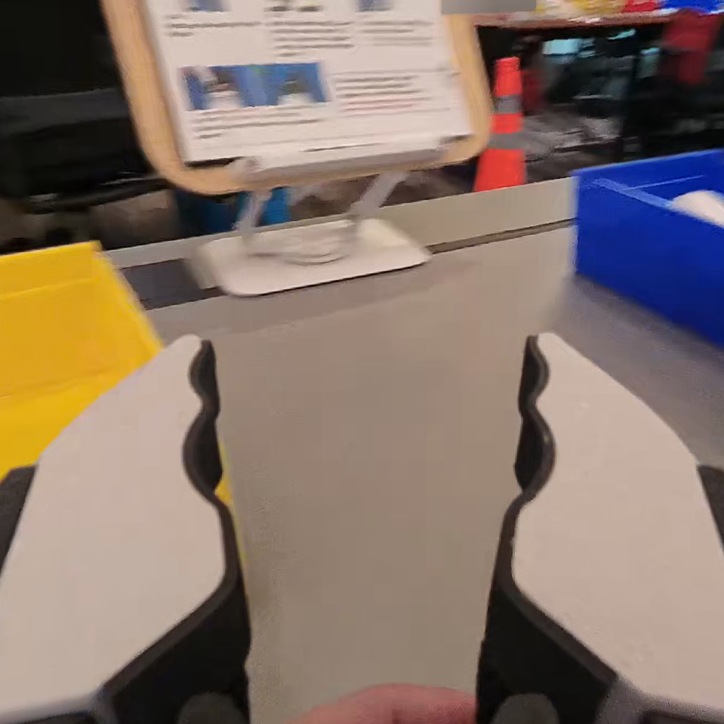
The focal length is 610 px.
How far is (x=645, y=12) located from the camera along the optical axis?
3170 mm

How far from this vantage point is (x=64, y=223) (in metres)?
2.206

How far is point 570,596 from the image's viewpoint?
0.225 ft

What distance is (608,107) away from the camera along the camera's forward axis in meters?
4.784

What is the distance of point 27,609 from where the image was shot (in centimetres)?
6.9

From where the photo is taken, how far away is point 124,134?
69.80 inches

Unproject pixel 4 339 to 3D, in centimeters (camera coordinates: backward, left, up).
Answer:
(-44.1, 25.4, 1.5)

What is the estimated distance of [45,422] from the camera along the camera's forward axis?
1.419ft

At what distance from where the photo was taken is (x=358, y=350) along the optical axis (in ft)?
1.685

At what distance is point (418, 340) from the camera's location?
527mm

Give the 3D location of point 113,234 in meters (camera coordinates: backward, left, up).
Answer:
(-2.684, 1.069, 0.545)
